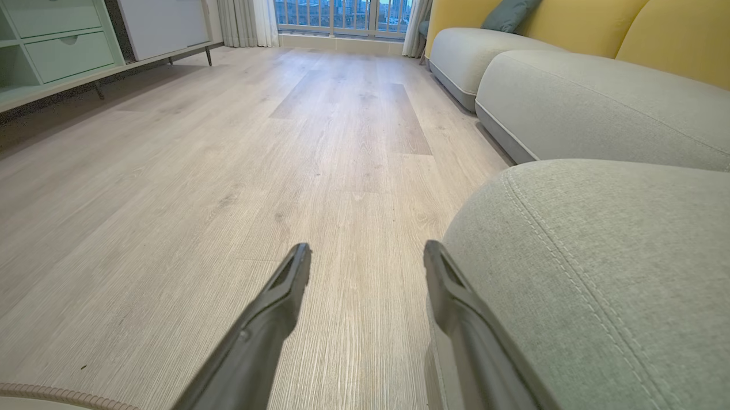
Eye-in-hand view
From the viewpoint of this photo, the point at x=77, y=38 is 114 cm away.
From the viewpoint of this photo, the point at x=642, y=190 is 24 cm away.
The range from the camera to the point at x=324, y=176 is 97 cm.
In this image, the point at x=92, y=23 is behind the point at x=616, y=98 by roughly 53 cm.
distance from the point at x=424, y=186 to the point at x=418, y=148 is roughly 32 cm
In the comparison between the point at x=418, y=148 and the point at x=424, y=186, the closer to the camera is the point at x=424, y=186.
